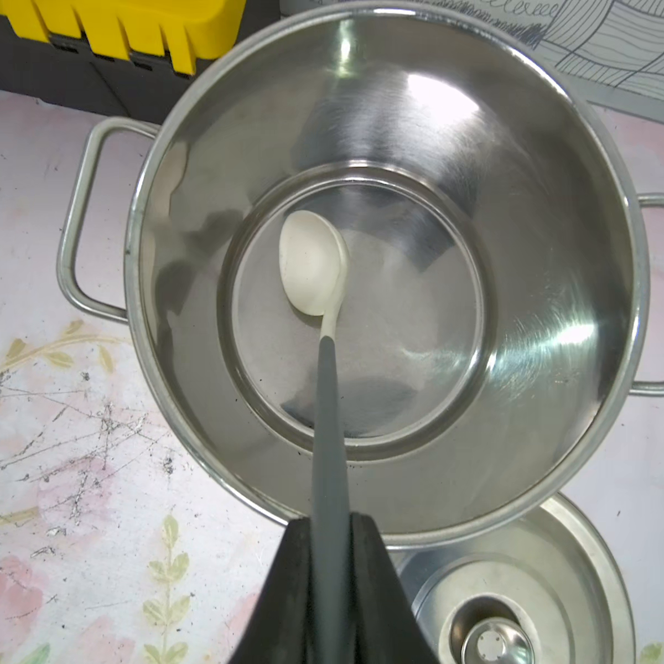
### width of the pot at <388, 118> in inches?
10.3

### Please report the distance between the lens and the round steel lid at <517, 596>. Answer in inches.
12.4

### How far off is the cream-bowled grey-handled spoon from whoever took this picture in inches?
11.4

